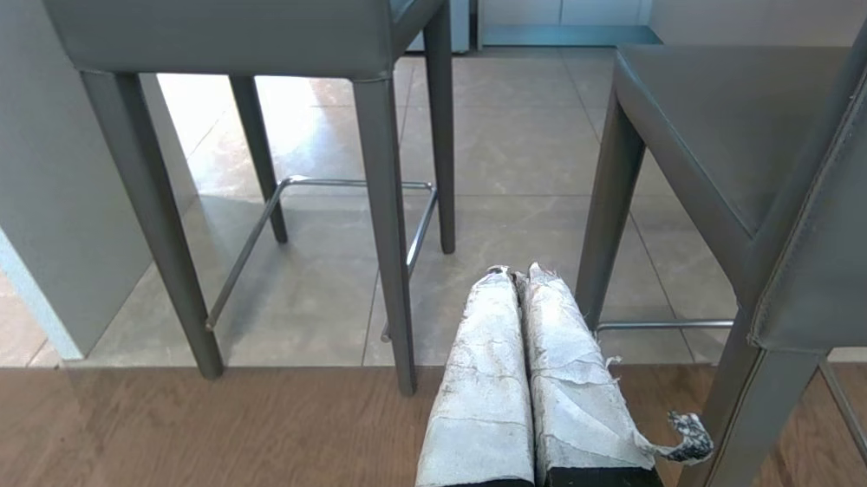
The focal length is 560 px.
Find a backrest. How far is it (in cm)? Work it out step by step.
Position in the image: (289, 37)
Endpoints: (61, 39), (391, 39)
Size in pixels = 391 − 61 = 330 px
True size ≈ 36.3 cm
Depth = focal length × true size ÷ size in pixels = 560 × 36.3 ÷ 330 = 61.6 cm
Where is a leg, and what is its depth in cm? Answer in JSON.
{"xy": [115, 96], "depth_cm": 64.3}
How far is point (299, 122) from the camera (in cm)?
174.7
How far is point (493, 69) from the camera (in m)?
2.107
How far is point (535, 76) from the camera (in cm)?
204.6
